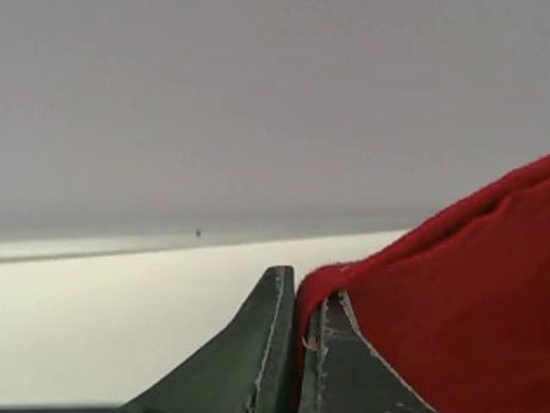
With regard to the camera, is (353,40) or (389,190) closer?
(353,40)

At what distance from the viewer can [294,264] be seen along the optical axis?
83.3 cm

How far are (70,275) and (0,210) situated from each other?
99 mm

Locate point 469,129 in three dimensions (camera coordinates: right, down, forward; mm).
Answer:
(239, -95, 824)

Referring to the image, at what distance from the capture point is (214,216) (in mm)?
844

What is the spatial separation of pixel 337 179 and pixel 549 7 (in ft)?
1.027

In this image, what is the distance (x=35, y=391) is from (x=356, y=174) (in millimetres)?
434

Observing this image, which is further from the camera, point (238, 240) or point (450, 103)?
point (238, 240)

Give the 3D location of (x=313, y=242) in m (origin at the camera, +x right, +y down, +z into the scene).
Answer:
(0.049, 0.045, 0.861)

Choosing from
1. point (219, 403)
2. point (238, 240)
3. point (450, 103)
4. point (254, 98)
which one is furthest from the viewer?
point (238, 240)

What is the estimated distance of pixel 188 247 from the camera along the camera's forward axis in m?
0.813

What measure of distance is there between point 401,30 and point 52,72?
32.0cm

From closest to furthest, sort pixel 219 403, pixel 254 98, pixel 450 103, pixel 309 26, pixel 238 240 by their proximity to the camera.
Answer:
pixel 219 403
pixel 309 26
pixel 254 98
pixel 450 103
pixel 238 240

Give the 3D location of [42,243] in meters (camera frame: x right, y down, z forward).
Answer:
(-0.253, 0.041, 0.767)

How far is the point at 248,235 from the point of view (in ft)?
2.785

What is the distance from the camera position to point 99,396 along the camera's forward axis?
0.678 m

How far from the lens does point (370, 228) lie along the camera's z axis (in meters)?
0.910

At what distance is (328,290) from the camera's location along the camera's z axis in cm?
12.7

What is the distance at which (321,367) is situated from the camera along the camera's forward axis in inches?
3.57

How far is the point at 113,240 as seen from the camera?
79.2cm

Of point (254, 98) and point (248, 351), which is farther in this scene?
point (254, 98)

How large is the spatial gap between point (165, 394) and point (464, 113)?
76.0 centimetres

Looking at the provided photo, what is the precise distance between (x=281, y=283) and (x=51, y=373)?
0.608 metres
